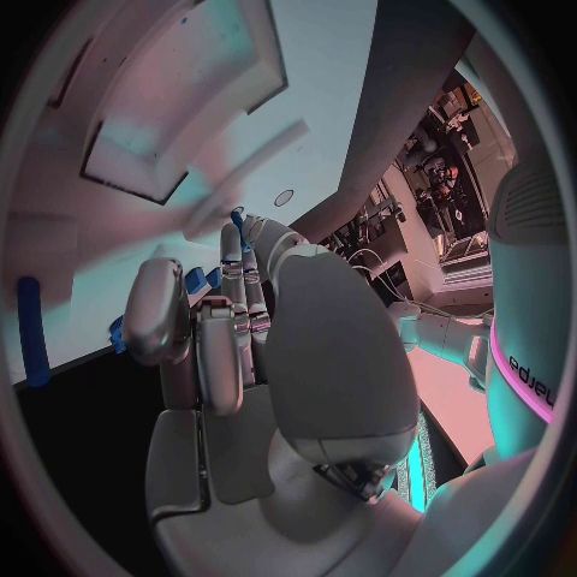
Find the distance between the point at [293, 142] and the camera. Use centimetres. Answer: 9.3 cm from the camera.
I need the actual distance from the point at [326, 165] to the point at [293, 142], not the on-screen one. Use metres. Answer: I get 0.074 m.
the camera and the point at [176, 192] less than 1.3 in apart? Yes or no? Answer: No.
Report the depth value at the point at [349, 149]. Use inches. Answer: Roughly 5.9 in from the viewpoint.
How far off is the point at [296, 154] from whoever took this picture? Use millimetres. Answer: The depth is 106 mm.
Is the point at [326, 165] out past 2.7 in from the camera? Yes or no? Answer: Yes.
